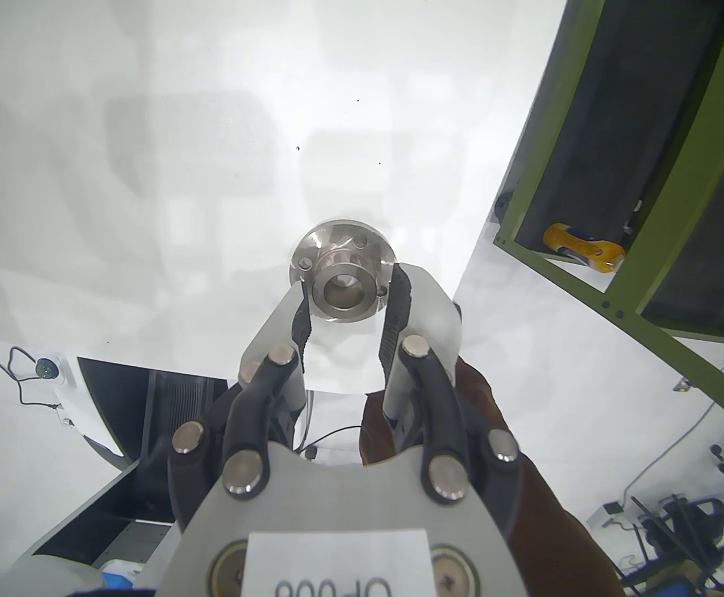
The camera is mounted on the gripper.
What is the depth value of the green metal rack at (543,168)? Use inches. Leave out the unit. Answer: 21.3
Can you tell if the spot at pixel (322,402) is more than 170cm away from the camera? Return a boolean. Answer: False
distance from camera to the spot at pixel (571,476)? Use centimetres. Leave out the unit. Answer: 131.2
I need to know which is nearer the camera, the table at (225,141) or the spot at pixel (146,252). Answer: table at (225,141)
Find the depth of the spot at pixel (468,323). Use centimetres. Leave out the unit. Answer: 91.8
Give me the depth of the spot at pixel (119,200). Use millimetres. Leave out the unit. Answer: 129
